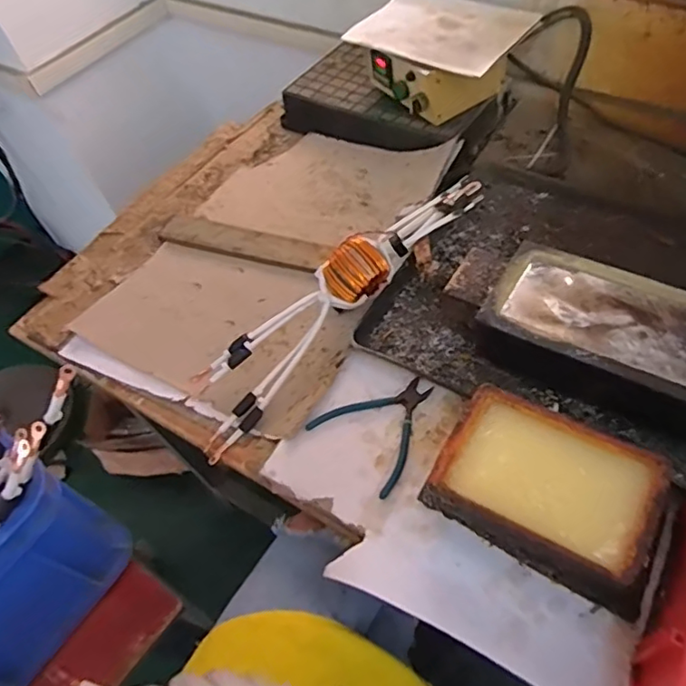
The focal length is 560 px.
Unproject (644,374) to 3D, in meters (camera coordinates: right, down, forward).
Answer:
(0.308, 0.033, 0.535)

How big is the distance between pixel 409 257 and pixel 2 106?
127.6cm

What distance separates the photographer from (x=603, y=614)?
1.597ft

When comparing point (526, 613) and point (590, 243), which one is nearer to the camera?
point (526, 613)

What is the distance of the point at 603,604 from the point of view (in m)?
0.492

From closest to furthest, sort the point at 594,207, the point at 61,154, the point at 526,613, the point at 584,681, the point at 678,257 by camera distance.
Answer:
the point at 584,681 → the point at 526,613 → the point at 678,257 → the point at 594,207 → the point at 61,154

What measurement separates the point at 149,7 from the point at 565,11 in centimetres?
103.3

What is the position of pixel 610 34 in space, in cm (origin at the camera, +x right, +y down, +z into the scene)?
(42.7, -48.7, 86.2)

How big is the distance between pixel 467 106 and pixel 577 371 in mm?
521

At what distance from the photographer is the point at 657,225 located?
0.765m

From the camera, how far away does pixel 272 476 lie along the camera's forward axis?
2.095 feet

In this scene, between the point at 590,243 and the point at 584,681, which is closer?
the point at 584,681

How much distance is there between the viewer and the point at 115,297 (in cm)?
89.7

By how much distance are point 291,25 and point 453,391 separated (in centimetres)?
104.4

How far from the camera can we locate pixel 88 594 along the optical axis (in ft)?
2.252

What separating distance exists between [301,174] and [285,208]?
0.094m

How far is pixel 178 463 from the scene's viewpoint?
157.8 cm

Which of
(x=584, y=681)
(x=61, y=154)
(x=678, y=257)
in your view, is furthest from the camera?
(x=61, y=154)

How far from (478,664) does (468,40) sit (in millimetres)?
1223

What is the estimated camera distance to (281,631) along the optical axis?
1.805ft

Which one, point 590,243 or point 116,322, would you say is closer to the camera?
point 590,243

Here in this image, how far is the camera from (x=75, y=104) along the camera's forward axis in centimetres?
157.2

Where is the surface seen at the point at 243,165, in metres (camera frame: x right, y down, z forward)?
(-0.170, -0.317, 1.055)
